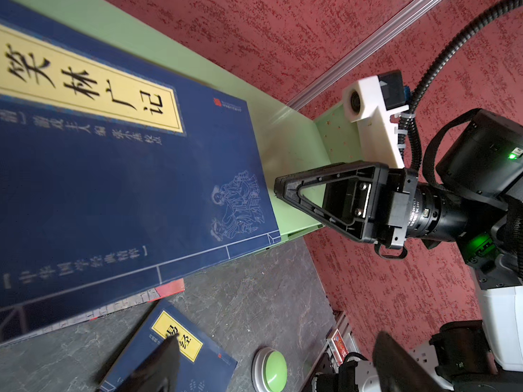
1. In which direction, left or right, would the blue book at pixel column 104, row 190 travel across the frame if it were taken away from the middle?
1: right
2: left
2
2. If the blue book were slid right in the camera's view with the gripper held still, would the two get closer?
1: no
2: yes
2
